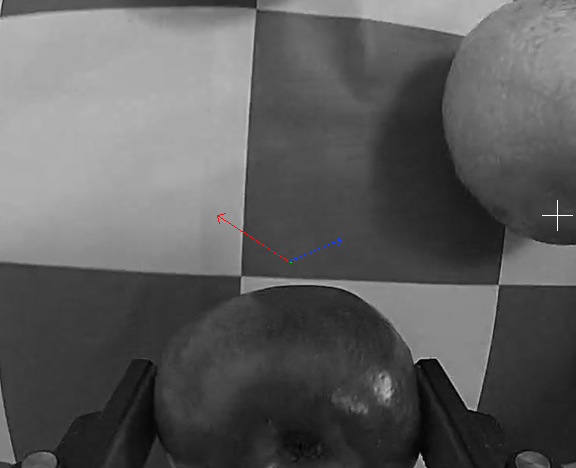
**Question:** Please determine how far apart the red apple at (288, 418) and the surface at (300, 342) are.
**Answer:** My estimate is 1.5 centimeters.

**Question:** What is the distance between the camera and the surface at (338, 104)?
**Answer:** Approximately 13.1 centimeters.

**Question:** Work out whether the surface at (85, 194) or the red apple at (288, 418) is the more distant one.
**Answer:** The surface at (85, 194) lies farther out.

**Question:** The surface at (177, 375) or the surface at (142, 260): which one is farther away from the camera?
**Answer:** Looks like the surface at (142, 260).

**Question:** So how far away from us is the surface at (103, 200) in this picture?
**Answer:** Approximately 13.0 centimeters.

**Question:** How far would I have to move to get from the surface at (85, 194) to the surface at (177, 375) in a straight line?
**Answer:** ~6.4 centimeters

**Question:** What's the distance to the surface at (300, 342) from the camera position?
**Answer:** The camera is 9.0 centimeters from the surface at (300, 342).

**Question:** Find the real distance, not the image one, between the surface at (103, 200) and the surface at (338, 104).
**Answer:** They're about 7.1 centimeters apart.

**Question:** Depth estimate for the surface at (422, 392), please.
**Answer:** It's roughly 10.1 centimeters from the lens.

